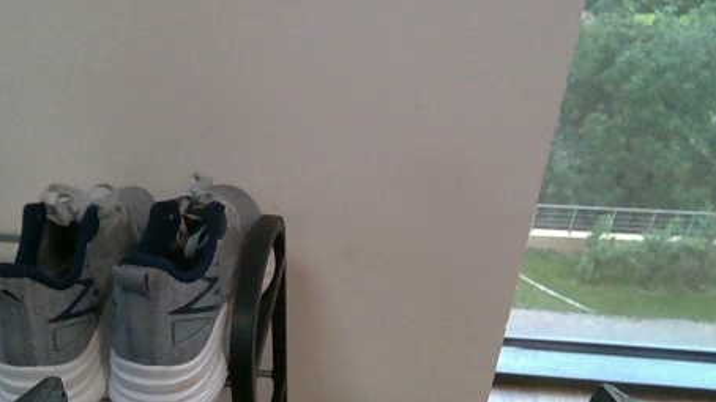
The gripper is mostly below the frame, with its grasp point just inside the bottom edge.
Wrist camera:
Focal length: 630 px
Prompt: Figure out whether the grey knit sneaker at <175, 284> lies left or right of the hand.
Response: Left

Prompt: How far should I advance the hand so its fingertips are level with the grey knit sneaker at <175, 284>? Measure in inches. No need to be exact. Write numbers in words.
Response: Eleven inches

